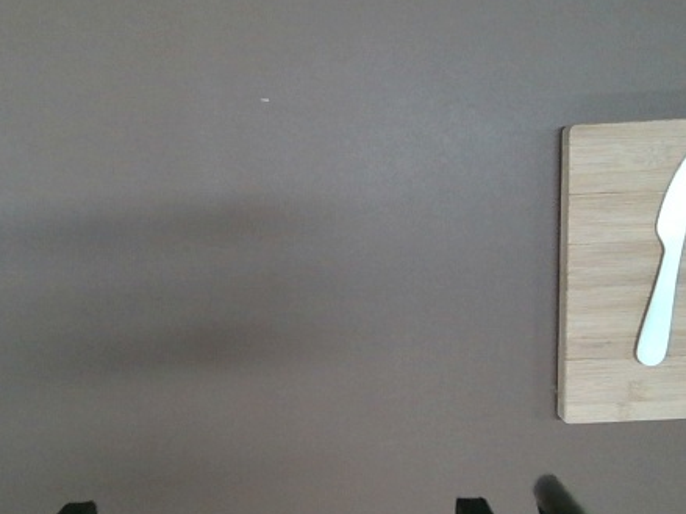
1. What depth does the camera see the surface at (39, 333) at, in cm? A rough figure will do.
48 cm.
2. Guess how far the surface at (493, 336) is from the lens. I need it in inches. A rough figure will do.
The surface at (493, 336) sits about 20 in away.
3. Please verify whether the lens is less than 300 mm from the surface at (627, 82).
Nope
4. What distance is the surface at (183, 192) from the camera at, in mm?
473 mm from the camera.
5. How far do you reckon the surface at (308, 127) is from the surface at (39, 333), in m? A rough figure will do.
About 0.28 m apart.
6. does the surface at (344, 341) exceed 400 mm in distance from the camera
Yep
